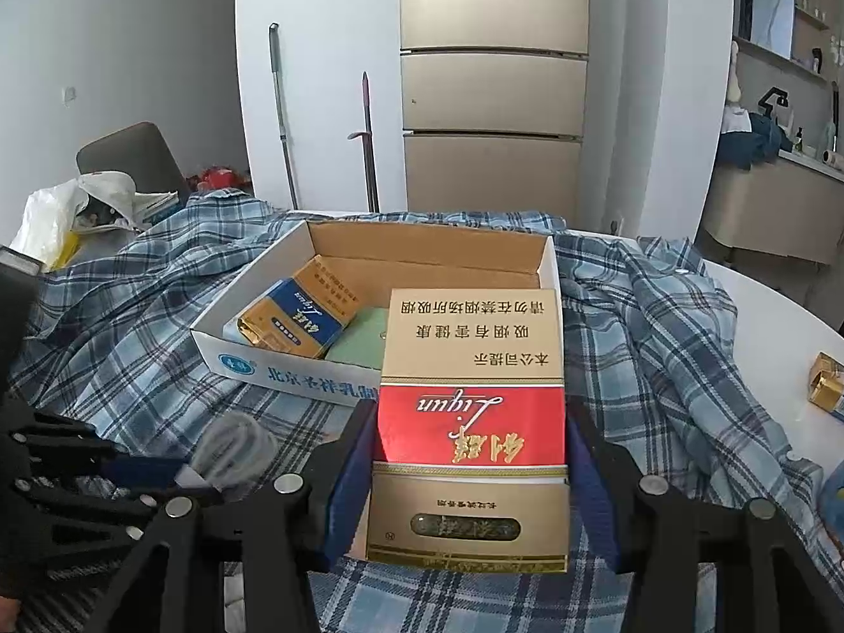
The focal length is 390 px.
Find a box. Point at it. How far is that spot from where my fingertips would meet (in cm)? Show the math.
Where the fingertips would meet: pixel (469, 415), depth: about 12.9 cm
Box: pixel (469, 470), depth: about 10.0 cm
Forward = object depth - fingertip depth = 10.0 - 12.9 = -2.9 cm
Right of the fingertips: about 0.0 cm
Down from the fingertips: about 0.8 cm
Total distance = sqrt(forward^2 + right^2 + down^2) = sqrt((-2.9)^2 + 0.0^2 + 0.8^2) = 3.0 cm
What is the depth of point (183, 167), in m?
2.38
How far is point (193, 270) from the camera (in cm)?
32.7
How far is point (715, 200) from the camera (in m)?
1.19
